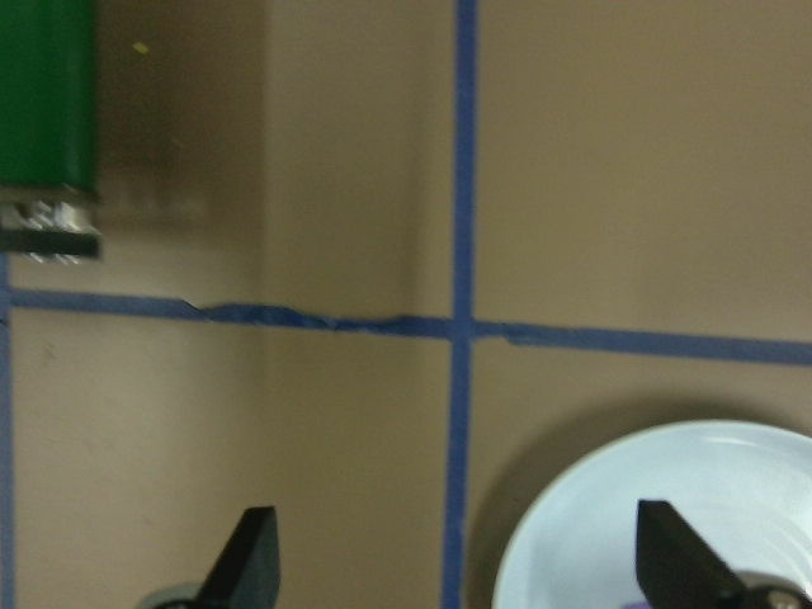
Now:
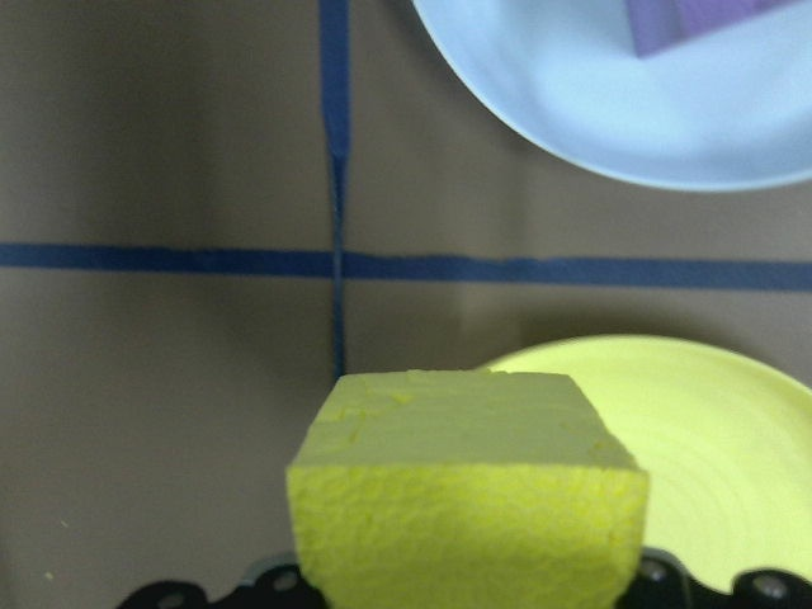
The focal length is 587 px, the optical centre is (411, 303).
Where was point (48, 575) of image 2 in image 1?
out of view
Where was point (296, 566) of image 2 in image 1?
on the gripper
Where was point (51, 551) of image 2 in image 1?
out of view
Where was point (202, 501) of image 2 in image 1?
out of view
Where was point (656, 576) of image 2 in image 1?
on the gripper
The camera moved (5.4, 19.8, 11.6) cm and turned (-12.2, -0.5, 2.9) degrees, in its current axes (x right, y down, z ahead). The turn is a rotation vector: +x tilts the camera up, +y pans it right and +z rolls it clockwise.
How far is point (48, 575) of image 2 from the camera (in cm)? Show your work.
Same point in image 1: out of view, so can't triangulate
Estimated depth ≈ 29.0 cm
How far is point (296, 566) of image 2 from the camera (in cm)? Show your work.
Same point in image 1: it moves with the camera, so can't triangulate
Estimated depth ≈ 11.4 cm
